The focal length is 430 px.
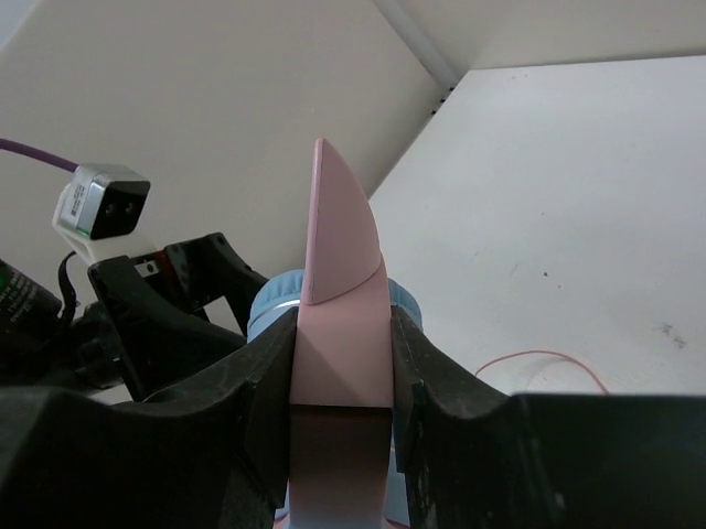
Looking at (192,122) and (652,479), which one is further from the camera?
(192,122)

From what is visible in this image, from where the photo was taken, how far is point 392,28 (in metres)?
0.797

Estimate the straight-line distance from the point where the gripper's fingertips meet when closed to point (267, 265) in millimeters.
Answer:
698

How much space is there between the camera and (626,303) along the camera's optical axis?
395mm

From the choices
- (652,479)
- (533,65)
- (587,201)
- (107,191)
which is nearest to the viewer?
(652,479)

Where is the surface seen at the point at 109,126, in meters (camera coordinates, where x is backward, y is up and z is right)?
(-0.650, 0.205, -0.384)

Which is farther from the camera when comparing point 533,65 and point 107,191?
point 533,65

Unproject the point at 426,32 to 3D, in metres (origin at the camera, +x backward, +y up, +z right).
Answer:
(-0.803, 0.428, 0.119)

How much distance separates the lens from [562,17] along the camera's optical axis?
0.566 metres

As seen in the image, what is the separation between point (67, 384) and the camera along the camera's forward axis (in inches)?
11.17

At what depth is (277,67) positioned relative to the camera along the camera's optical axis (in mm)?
730

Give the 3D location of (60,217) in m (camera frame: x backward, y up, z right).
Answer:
(-0.262, 0.027, -0.185)

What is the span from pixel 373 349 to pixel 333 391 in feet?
0.053

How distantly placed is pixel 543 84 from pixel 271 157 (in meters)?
0.457

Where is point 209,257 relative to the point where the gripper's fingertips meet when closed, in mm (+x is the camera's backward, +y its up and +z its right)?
(-177, 22, -110)

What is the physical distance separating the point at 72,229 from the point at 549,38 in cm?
64.0

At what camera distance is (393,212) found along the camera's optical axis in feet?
2.418

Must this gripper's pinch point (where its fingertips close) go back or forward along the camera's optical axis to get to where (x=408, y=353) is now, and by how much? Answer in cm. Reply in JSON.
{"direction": "back", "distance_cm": 4.9}

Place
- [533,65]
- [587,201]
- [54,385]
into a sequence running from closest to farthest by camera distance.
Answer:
[54,385] → [587,201] → [533,65]

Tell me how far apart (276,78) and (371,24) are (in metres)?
0.205

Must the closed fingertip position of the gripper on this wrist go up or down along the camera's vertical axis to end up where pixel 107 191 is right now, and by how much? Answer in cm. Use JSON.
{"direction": "up", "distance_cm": 6.1}

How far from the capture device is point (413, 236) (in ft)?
2.179

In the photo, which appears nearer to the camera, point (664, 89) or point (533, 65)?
point (664, 89)

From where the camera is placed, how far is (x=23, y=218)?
639 mm

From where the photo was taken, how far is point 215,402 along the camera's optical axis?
0.066 metres

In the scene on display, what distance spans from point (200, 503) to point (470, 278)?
1.655 ft

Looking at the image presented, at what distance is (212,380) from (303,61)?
0.762 m
